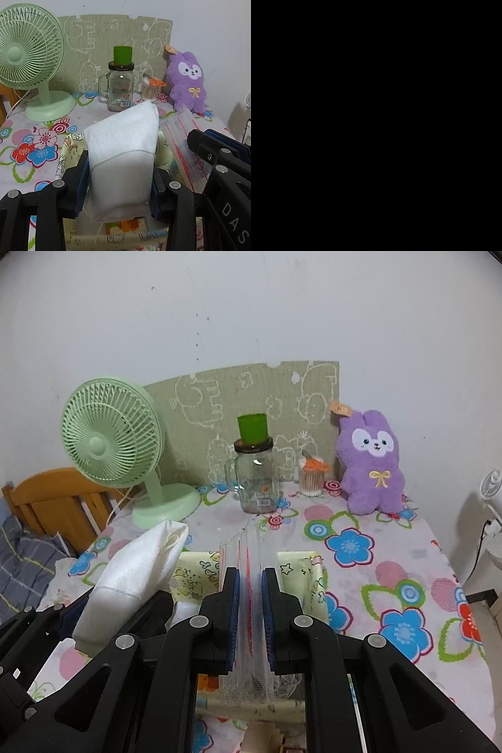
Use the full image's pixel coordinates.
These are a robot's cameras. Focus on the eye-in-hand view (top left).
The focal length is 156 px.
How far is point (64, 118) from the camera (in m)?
0.432
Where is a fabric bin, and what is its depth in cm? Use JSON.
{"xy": [73, 238], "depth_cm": 10.3}
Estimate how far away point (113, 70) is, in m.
0.400
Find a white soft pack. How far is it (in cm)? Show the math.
Pixel: (122, 147)
Edge pixels: (89, 162), (154, 161)
Apparent size = √((154 − 89)² + (162 − 161)²) = 65 px
True size ≈ 4.1 cm
Depth = focal length × true size / apparent size = 156 × 4.1 / 65 = 9.8 cm
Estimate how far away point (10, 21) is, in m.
0.226
